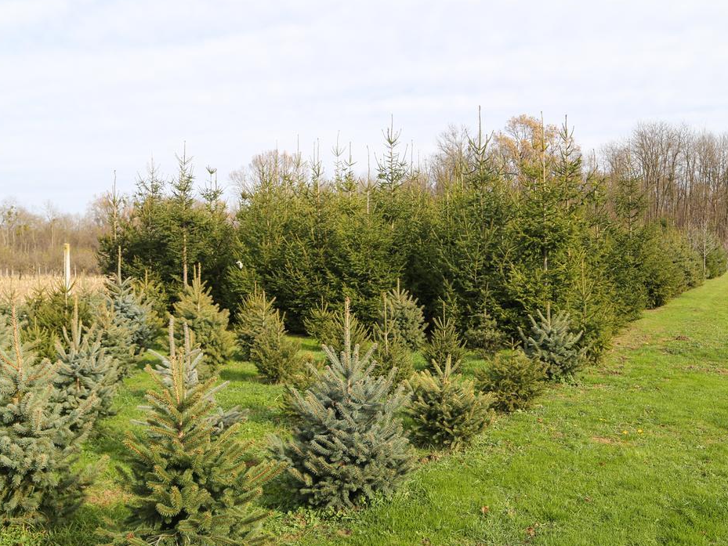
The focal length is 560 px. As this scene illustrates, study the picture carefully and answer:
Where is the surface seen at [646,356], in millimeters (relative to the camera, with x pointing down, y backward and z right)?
(1933, -13135, 6482)

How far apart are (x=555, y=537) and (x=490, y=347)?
7.74 meters

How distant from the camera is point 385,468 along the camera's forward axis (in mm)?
5895

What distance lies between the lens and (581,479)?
6.51 meters

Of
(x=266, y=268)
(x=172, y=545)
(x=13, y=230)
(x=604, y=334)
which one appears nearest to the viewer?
(x=172, y=545)

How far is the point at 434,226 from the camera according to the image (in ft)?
48.8

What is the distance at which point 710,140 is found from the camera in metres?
62.9

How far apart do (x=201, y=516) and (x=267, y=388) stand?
6.71 m

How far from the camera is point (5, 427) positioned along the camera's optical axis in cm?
491

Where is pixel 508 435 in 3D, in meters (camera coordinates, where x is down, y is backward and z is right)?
(2.33, -8.06, 2.05)

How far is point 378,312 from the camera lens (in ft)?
48.8

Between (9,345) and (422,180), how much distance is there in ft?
64.6

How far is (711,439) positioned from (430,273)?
26.6ft

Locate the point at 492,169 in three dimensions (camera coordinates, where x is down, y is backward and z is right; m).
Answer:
(-2.53, -14.00, 3.14)

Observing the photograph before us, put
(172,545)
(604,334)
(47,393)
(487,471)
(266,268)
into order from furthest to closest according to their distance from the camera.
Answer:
(266,268)
(604,334)
(487,471)
(47,393)
(172,545)

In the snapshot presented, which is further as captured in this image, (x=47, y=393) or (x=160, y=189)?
(x=160, y=189)

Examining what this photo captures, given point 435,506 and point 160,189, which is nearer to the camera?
point 435,506

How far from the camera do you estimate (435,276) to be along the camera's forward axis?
14.7 metres

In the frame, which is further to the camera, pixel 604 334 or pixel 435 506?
pixel 604 334

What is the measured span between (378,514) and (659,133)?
65.4 m

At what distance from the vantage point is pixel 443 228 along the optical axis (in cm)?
1435

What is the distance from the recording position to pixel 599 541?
5149 millimetres

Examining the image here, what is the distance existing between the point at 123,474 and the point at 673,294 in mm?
25155
